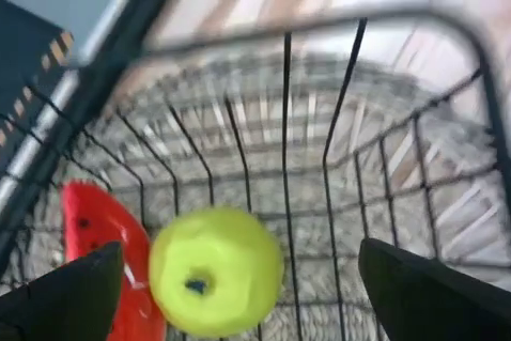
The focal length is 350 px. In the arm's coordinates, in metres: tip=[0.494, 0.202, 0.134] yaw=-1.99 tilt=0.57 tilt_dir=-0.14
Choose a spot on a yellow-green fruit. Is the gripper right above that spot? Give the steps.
Yellow-green fruit: at (217, 265)
Going straight down, the gripper lands at: (253, 259)
Error right in the picture: about -0.017 m
Error up in the picture: about -0.003 m
Picture right, in the arm's axes = (cos(yaw), sin(yaw)) = (cos(-1.99), sin(-1.99)) = (-0.407, -0.913)
Picture up, in the arm's axes = (-sin(yaw), cos(yaw)) = (0.913, -0.407)
Move = error right * picture right + error up * picture up = -0.017 * (-0.407, -0.913) + (-0.003) * (0.913, -0.407) = (0.004, 0.017) m
New position = tip + move = (0.494, 0.202) + (0.004, 0.017) = (0.498, 0.219) m
Distance to move = sqrt(0.004^2 + 0.017^2) = 0.017 m
Lined up (within 0.02 m)? 0.017 < 0.02, so yes
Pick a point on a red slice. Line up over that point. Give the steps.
Red slice: at (101, 223)
Going straight down, the gripper lands at: (253, 259)
Error right in the picture: about -0.088 m
Error up in the picture: about 0.020 m
Picture right, in the arm's axes = (cos(yaw), sin(yaw)) = (cos(-1.99), sin(-1.99)) = (-0.407, -0.913)
Picture up, in the arm's axes = (-sin(yaw), cos(yaw)) = (0.913, -0.407)
Move = error right * picture right + error up * picture up = -0.088 * (-0.407, -0.913) + 0.020 * (0.913, -0.407) = (0.054, 0.072) m
New position = tip + move = (0.494, 0.202) + (0.054, 0.072) = (0.548, 0.274) m
Distance to move = sqrt(0.054^2 + 0.072^2) = 0.090 m
Already lined up (within 0.02 m)? 0.090 >= 0.02, so no
